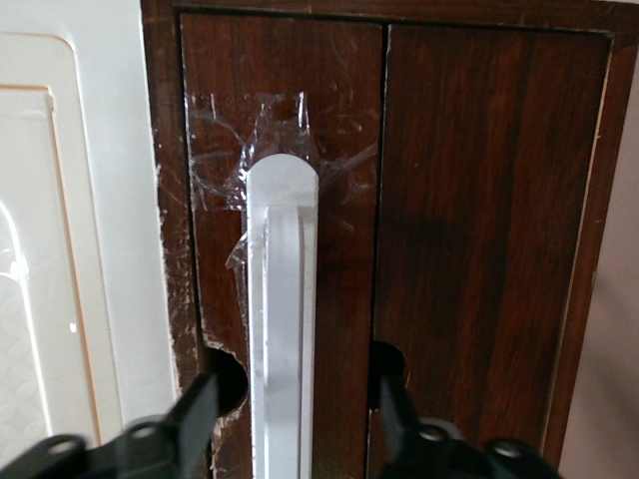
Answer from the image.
Prompt: Measure the straight-line distance from the long white bar handle at (282, 299) to the cream panel at (59, 249). Answer in mm. Tell me briefly.
Response: ~103 mm

Prompt: Say the depth of the spot at (516, 253). Answer in mm. Tell me briefly.
Response: Approximately 184 mm.

Prompt: Estimate the camera's range to the cream panel at (59, 249). Answer in mm. Tell me briefly.
Response: Maybe 172 mm.

Prompt: Which sits closer to the camera, the spot at (178, 161) or the spot at (429, 401), in this frame? Tell me briefly.
Response: The spot at (178, 161), by the look of it.

Prompt: Checking: how far is the spot at (152, 86) from my camera right now (mm)? Tell me briefly.
Response: 153 mm or so.

Prompt: Estimate depth: the spot at (581, 96). Answer in mm. Answer in a sentence.
Response: It's roughly 169 mm from the lens.

Prompt: Tell me how far into the scene the long white bar handle at (282, 299) sits, measured from the camera. Answer in mm. Answer in a sentence.
Response: I'd estimate 163 mm.

